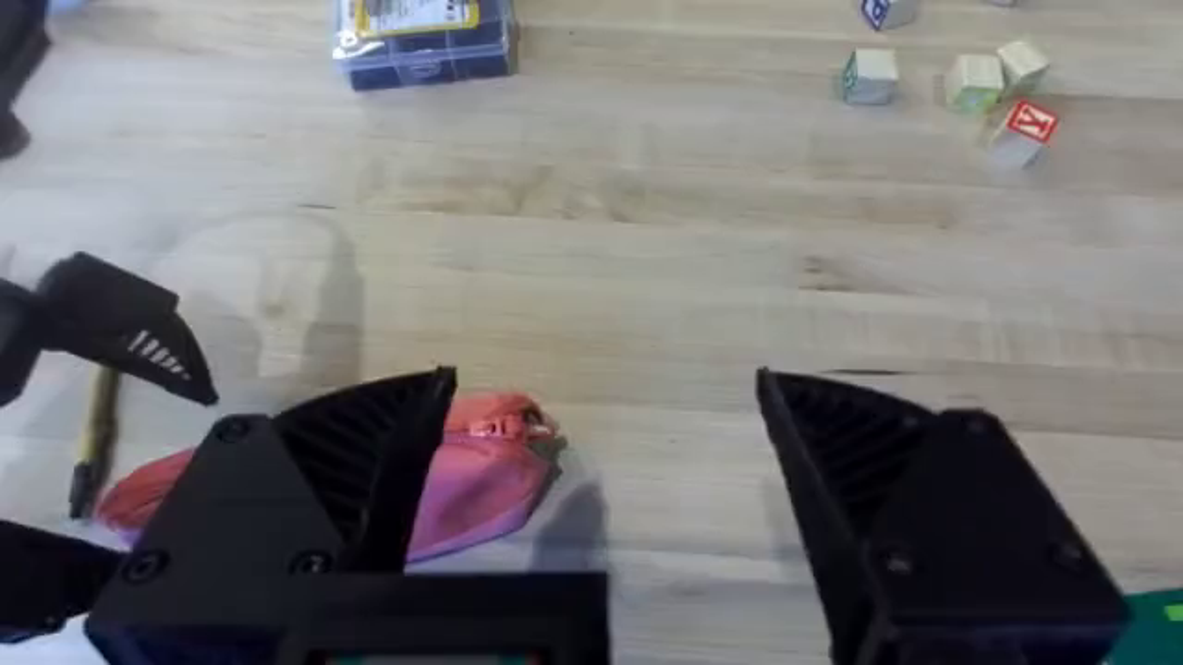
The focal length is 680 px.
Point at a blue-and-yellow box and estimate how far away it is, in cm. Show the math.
Position in the image: (422, 39)
Edges: (335, 45), (516, 45)
Span in the image = 516 - 335 = 181 px
True span ~ 13.7 cm
Depth = focal length * true span / span in the image = 680 * 13.7 / 181 = 51.5 cm
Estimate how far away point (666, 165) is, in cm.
50.9
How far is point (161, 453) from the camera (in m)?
0.43
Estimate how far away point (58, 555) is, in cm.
31.1
